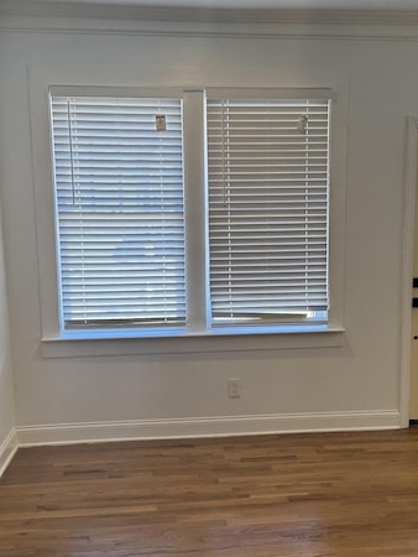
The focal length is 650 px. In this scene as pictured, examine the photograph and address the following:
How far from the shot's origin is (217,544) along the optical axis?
9.70 feet

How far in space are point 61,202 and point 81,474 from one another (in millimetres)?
1724

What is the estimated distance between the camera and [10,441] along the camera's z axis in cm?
416

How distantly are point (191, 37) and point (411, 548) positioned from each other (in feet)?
10.7

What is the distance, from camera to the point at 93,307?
14.3ft

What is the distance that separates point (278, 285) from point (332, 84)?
1.35 metres

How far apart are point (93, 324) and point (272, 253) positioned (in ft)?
4.25

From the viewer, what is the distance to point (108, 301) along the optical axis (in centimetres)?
436

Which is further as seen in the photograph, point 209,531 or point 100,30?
point 100,30

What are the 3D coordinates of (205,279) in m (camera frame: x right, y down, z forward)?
(-0.02, 0.01, 4.42)

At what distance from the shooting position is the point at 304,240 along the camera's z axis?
14.6ft

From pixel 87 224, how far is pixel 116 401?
1.19m

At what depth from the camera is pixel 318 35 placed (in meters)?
4.37

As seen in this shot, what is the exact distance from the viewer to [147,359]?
4.39 meters

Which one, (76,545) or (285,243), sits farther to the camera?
(285,243)

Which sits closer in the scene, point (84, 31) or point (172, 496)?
point (172, 496)

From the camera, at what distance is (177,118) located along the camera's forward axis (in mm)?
4327

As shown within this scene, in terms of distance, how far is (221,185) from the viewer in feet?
14.4

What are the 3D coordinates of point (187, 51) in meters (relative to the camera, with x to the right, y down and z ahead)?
(-0.14, -1.43, 4.31)

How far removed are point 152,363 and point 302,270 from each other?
1199 mm

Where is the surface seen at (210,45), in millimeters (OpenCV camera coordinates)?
(14, -1476, 4318)
